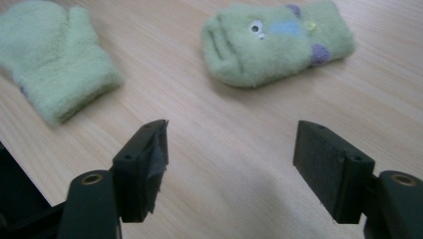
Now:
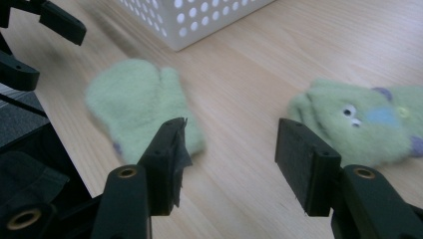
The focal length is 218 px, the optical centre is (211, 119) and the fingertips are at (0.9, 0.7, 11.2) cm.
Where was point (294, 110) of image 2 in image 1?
[206, 33]
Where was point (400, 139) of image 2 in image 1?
[303, 47]
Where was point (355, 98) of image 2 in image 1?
[262, 13]
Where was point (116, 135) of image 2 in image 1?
[18, 77]
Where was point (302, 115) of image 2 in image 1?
[214, 36]
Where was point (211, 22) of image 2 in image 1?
out of view
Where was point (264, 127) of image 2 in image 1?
[183, 58]
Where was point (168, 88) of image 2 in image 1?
[75, 26]
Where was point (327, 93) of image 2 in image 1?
[236, 11]
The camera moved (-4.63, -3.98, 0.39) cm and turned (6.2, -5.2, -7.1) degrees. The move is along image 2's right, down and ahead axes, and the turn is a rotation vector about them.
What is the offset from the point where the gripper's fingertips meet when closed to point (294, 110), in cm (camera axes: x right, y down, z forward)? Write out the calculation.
Match in image 1: (206, 33)
Lens distortion: small
With the camera's turn undone = (206, 33) rotated by (-6.2, 5.2, 7.1) degrees = (235, 60)
Disparity in x = 235 - 294 = -59 px
Pixels from centre = 235 - 211 = 24 px
Depth = (focal length * move right - pixels from centre * move ahead) / disparity = (218 * (-4.63) - 24 * 0.39) / (-59) = (-1009.34 - 9.36) / (-59) = -1018.7 / (-59) = 17.3 cm
Right of the camera = (x - centre x) * depth / focal length = (294 - 211) * 17.3 / 218 = 6.6 cm
Down from the camera = (y - centre y) * depth / focal length = (110 - 119) * 17.3 / 218 = -0.7 cm
From the fingertips = (right, down, depth) - fingertips = (6.6, -0.7, 17.3) - (0.9, 0.7, 11.2) = (5.7, -1.4, 6.1) cm
Between the fingers? no
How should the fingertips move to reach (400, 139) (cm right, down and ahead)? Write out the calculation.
Match in image 1: (303, 47)
Lens distortion: small
With the camera's turn undone = (303, 47) rotated by (-6.2, 5.2, 7.1) degrees = (331, 83)
Disparity in x = 331 - 400 = -69 px
Pixels from centre = 331 - 211 = 120 px
Depth = (focal length * move right - pixels from centre * move ahead) / disparity = (218 * (-4.63) - 120 * 0.39) / (-69) = (-1009.34 - 46.8) / (-69) = -1056.14 / (-69) = 15.3 cm
Right of the camera ≈ 13.5 cm
Down from the camera ≈ 1.5 cm
From the fingertips = (right, down, depth) - fingertips = (13.5, 1.5, 15.3) - (0.9, 0.7, 11.2) = (12.6, 0.8, 4.1) cm
Between the fingers? no
